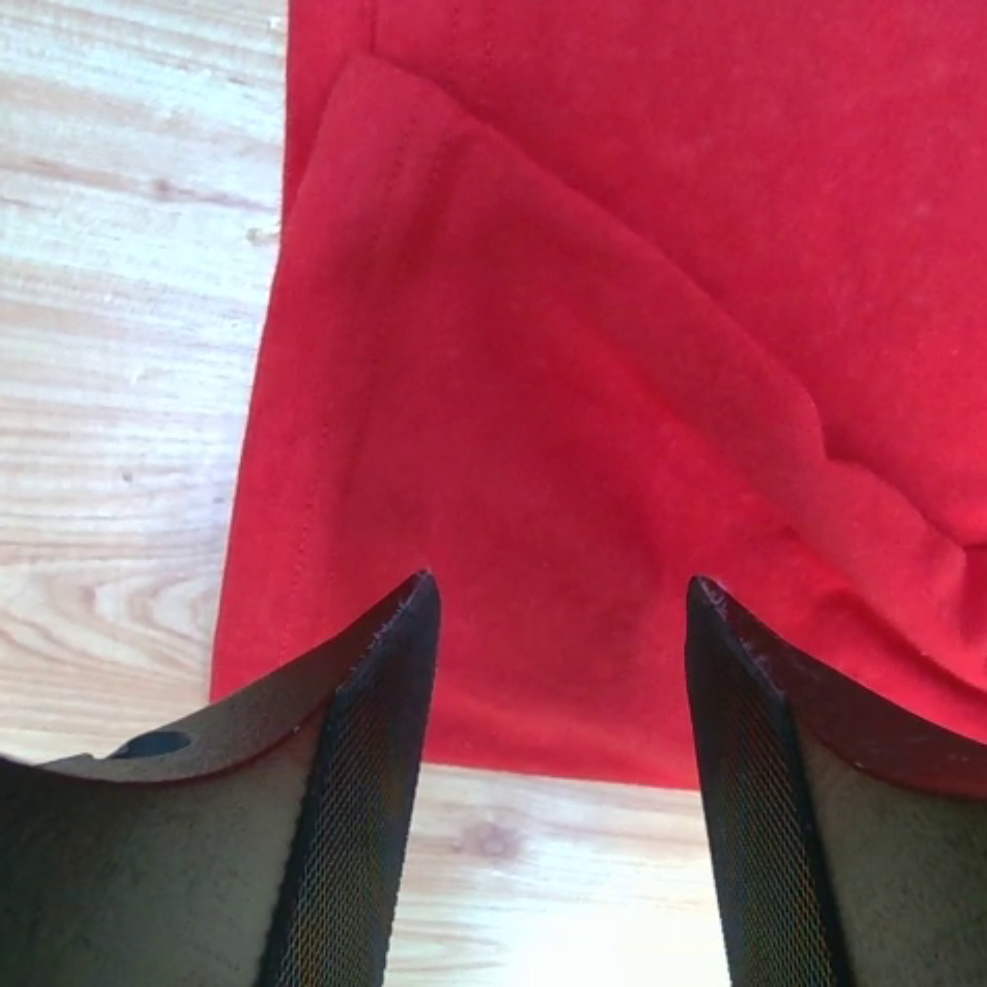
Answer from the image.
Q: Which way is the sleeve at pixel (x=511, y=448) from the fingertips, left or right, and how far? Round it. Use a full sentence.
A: To be in line with the sleeve at pixel (x=511, y=448), the fingertips should slide 1 cm to the left.
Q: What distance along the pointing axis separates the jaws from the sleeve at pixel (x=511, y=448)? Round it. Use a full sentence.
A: The gripper's remaining advance to be level with the sleeve at pixel (x=511, y=448) is 3 cm.
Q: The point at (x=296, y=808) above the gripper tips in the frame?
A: No.
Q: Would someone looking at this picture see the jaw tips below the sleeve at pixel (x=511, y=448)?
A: Yes.
